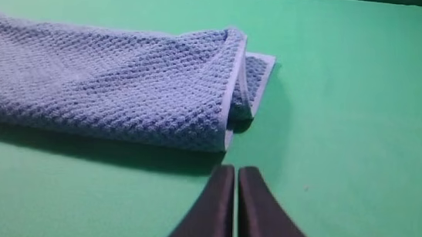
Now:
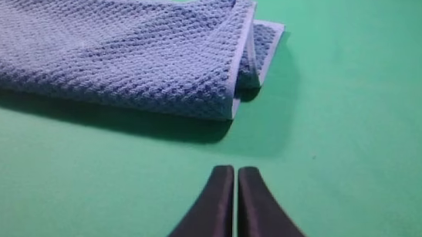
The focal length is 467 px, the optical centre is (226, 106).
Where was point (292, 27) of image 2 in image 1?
[283, 59]
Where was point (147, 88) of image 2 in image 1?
[141, 121]
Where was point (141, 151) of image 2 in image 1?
[134, 184]
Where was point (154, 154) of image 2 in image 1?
[147, 187]
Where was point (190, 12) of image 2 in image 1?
[183, 46]
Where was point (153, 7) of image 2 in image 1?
[148, 40]
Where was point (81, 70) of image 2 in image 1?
[75, 103]
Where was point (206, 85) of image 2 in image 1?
[199, 118]
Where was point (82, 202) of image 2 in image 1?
[75, 236]
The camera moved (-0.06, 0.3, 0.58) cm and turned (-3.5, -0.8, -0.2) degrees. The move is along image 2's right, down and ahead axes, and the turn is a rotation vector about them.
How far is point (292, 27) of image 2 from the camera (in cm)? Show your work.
In image 1: (283, 59)
Lens distortion: small
With the camera's turn undone = (283, 59) rotated by (3.5, 0.8, 0.2) degrees = (290, 30)
Shift in y = 30 - 27 = 3 px, too small to triangulate
Estimated depth ≈ 51.1 cm
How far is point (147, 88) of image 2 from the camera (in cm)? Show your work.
In image 1: (141, 121)
Lens distortion: small
With the camera's turn undone = (141, 121) rotated by (3.5, 0.8, 0.2) degrees = (148, 92)
Shift in y = 92 - 88 = 4 px, too small to triangulate
Estimated depth ≈ 34.2 cm
